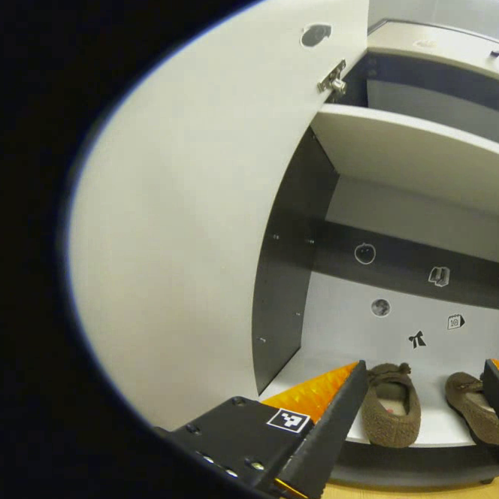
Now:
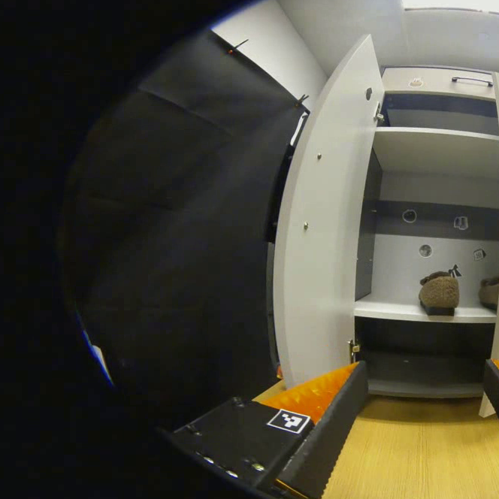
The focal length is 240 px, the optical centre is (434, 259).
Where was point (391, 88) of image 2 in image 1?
[381, 44]
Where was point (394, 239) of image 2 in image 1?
[337, 284]
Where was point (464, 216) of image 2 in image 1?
[446, 267]
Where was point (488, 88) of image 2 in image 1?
out of view
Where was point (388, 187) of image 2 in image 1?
[340, 202]
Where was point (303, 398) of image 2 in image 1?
on the gripper
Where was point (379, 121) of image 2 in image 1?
[336, 93]
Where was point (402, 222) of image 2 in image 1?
[353, 262]
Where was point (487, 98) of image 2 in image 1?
out of view
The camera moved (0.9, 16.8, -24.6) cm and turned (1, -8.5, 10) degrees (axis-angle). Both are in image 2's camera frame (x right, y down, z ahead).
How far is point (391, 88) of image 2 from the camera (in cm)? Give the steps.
Same point in image 1: (381, 44)
Lens distortion: too large to triangulate
Depth: about 46.9 cm
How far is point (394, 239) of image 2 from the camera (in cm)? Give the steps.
Same point in image 1: (337, 284)
Lens distortion: too large to triangulate
Depth: about 73.3 cm
